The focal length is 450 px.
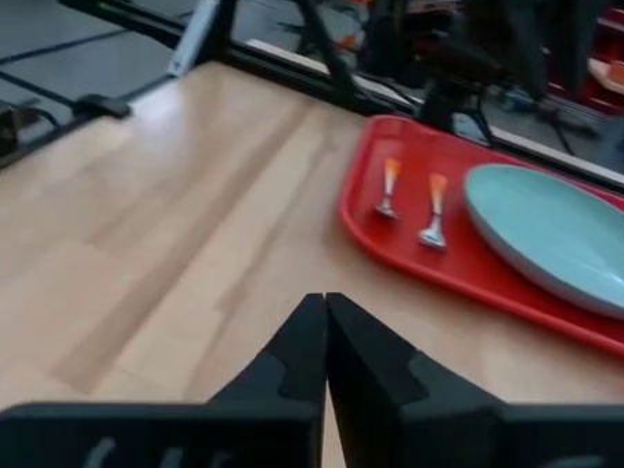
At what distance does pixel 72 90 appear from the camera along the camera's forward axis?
2.041 metres

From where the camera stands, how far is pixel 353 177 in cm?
46.7

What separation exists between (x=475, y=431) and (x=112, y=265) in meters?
0.307

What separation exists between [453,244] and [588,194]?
0.808ft

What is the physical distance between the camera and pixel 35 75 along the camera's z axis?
80.93 inches

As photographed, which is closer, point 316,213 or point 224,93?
point 316,213

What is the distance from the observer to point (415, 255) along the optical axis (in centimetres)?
42.9

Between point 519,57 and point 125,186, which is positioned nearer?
point 519,57

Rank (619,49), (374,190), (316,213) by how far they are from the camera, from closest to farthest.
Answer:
(316,213), (374,190), (619,49)

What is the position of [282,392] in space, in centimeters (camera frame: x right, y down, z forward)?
(-0.4, 2.2, 6.1)

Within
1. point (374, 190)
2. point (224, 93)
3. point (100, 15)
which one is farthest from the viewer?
point (100, 15)

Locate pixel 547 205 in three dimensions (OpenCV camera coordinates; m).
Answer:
(0.292, -0.035, 0.580)

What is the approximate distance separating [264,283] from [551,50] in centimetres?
25.3

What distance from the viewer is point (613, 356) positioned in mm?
404

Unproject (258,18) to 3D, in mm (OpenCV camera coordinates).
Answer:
(-384, -1520, 3139)

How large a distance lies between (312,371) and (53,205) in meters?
0.334

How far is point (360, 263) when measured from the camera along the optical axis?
1.295ft

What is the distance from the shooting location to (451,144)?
650 millimetres

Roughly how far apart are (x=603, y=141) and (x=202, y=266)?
10.407 feet

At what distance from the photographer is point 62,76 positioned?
6.974 feet

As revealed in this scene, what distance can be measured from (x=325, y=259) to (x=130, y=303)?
0.166 metres

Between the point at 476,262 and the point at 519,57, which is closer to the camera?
the point at 519,57

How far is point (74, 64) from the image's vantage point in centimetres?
227.3
